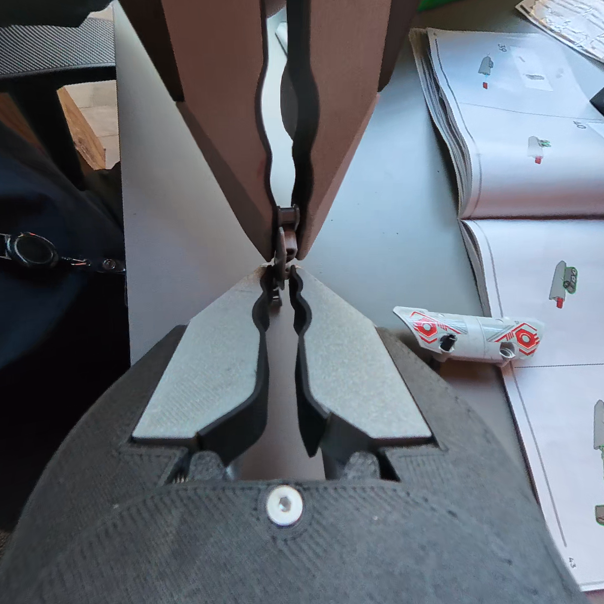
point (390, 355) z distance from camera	8.7 cm
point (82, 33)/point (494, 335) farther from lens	Point (82, 33)
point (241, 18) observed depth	7.6 cm
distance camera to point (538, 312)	18.8 cm
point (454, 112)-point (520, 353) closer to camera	Point (520, 353)
